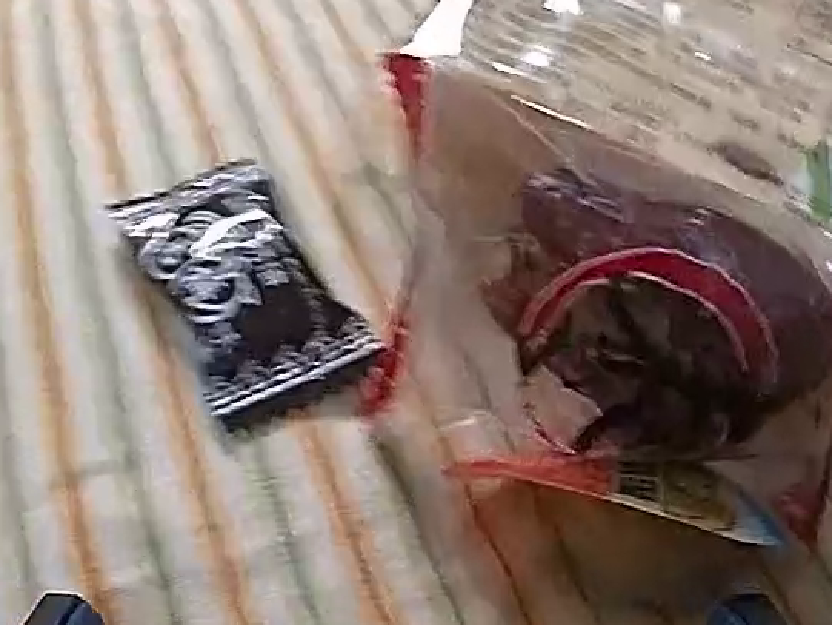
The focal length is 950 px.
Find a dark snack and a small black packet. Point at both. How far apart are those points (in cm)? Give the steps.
Dark snack: at (675, 314), depth ≈ 11.0 cm
Small black packet: at (274, 342), depth ≈ 14.1 cm
Offset in the image plane ≈ 5.2 cm
Depth offset = 14.1 - 11.0 = 3.1 cm
Distance = √(offset in the image plane² + depth offset²) = √(5.2² + 3.1²) = 6.1 cm
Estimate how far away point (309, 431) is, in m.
0.137
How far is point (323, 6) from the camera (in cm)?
20.5
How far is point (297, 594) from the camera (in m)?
0.120
